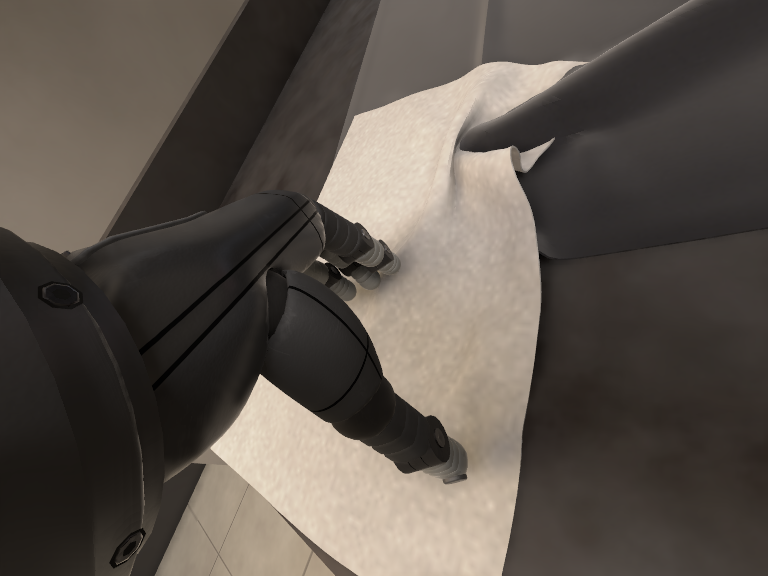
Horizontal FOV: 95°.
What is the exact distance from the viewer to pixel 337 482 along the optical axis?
6.51 inches

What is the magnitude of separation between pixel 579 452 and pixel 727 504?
0.113 feet

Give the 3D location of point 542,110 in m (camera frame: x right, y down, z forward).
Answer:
(0.073, -0.082, 0.164)

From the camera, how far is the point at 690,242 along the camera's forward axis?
0.120 metres

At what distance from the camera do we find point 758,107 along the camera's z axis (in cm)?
12.3

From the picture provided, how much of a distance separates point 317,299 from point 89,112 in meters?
0.706

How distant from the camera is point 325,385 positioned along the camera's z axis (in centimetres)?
8.0

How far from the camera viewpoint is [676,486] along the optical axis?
9.8 centimetres

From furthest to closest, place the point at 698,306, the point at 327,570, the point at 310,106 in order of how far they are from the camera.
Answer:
the point at 327,570
the point at 310,106
the point at 698,306

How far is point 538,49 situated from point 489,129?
2.74 inches

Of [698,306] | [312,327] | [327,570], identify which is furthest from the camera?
[327,570]

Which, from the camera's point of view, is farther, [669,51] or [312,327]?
[669,51]

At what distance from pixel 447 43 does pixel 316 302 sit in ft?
0.884

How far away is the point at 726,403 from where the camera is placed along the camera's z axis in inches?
3.89

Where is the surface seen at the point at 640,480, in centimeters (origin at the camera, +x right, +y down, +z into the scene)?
(7.5, 5.6, 10.3)

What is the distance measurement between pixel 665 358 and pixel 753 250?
42mm

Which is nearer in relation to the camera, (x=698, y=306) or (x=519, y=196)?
(x=698, y=306)

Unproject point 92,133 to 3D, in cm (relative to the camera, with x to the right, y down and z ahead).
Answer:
(-45.9, -24.3, 55.9)

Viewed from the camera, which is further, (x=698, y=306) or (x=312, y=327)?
(x=698, y=306)

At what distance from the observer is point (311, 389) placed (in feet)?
0.263

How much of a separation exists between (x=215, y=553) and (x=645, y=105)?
157.9 cm

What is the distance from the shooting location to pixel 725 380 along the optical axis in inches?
3.97

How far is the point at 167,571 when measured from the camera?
51.48 inches
